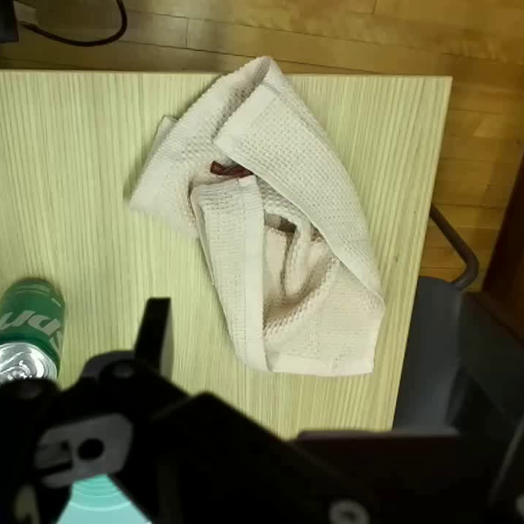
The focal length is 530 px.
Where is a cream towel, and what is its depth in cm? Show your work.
Position in the image: (277, 224)
Opposite edges: (213, 283), (351, 184)
Size in pixels = sqrt((351 - 213)**2 + (283 - 184)**2) = 170 px
True size ~ 15.5 cm
Distance from the camera = focal length * true size / size in pixels = 530 * 15.5 / 170 = 48.3 cm
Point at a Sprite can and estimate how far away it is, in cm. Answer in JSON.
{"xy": [22, 350], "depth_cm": 38.2}
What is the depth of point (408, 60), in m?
1.349
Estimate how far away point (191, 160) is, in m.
0.436
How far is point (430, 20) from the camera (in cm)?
132.0
